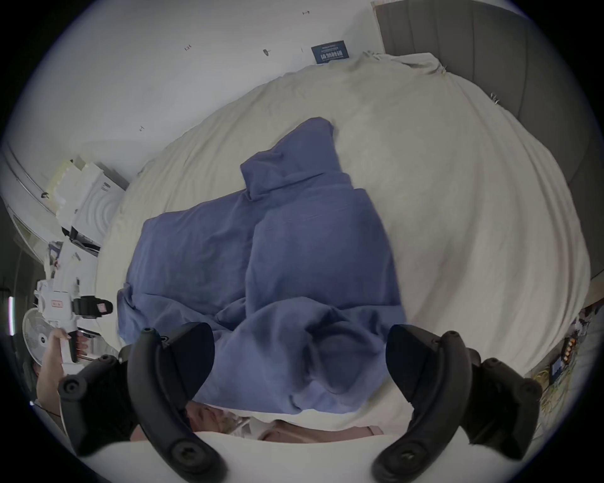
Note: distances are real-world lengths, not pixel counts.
direct distance the spot at pixel <246, 106>–the spot at pixel <304, 265>: 64.7 cm
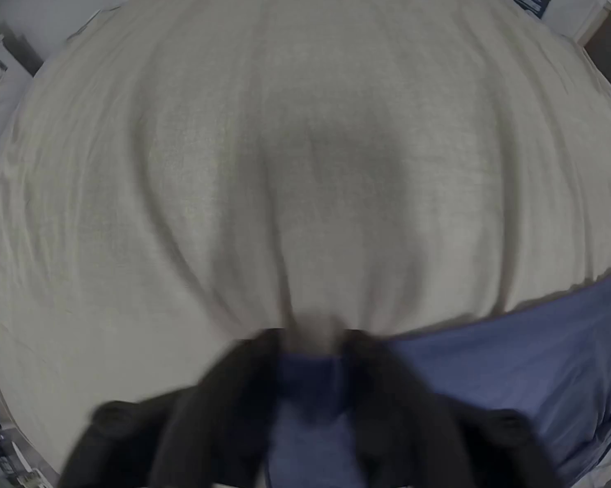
direct distance the spot at pixel <154, 363>–the spot at pixel <221, 203>: 10.3 cm
